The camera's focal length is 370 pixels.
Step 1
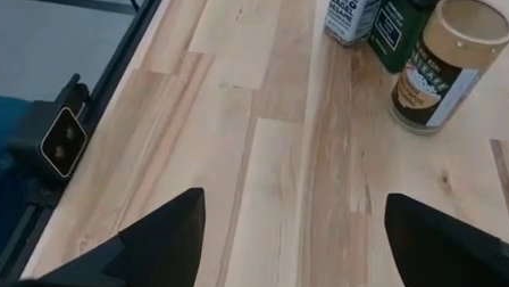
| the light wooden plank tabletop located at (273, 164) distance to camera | 31.9 cm |
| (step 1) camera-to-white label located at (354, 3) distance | 36.5 cm |
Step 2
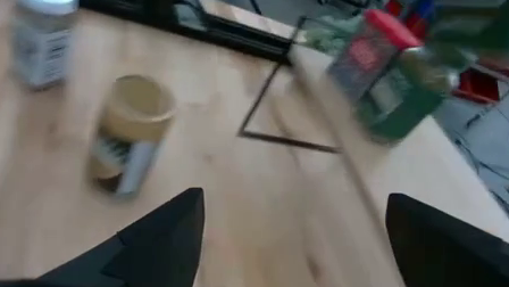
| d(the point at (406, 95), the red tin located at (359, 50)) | 8.6 cm |
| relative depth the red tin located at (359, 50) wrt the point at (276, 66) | -32.5 cm |
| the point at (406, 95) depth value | 31.5 cm |
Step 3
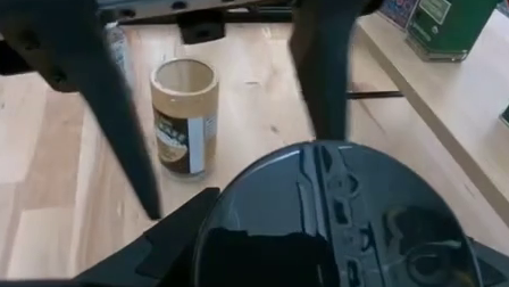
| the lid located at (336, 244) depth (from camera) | 6.1 cm |
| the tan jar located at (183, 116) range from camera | 31.5 cm |
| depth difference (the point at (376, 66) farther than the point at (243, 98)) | 9.7 cm |
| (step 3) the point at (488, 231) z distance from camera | 37.2 cm |
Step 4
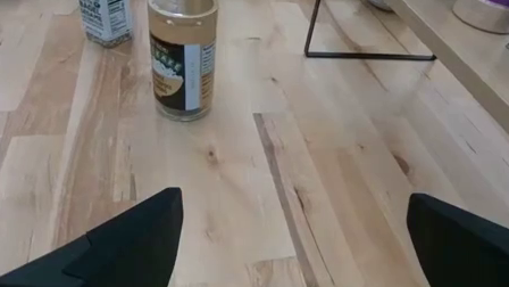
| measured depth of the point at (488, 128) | 43.0 cm |
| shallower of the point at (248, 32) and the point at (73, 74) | the point at (73, 74) |
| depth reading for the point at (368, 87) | 45.7 cm |
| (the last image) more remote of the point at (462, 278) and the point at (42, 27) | the point at (42, 27) |
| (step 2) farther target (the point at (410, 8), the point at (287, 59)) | the point at (410, 8) |
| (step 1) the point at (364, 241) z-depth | 28.4 cm |
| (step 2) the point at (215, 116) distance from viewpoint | 51.4 cm |
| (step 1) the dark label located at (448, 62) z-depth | 27.6 cm |
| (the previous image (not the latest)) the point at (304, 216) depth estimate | 6.3 cm |
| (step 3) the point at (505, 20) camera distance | 40.0 cm |
